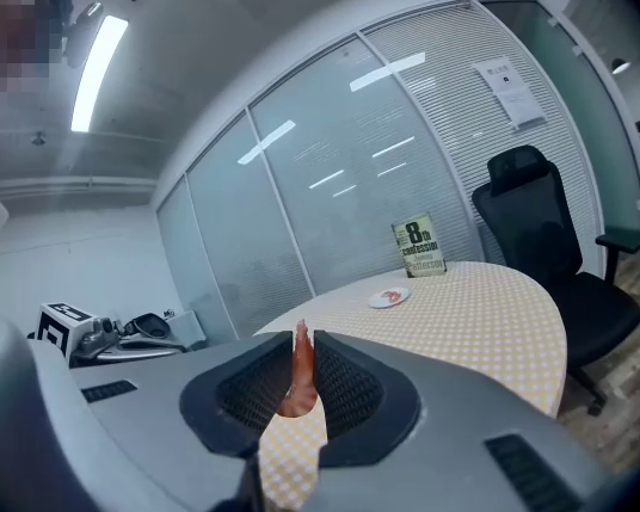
**Question:** Point (x=200, y=177) is how far from the camera?
(1) 15.1ft
(2) 5.1ft
(3) 26.2ft
(4) 8.7ft
**Answer:** 2

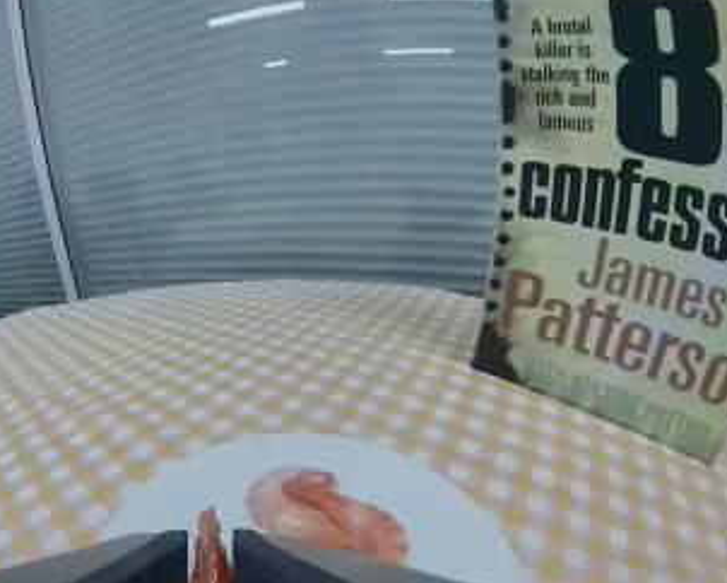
**Question:** Point (x=87, y=379) is how far from the camera?
(1) 0.7ft
(2) 0.3ft
**Answer:** 1

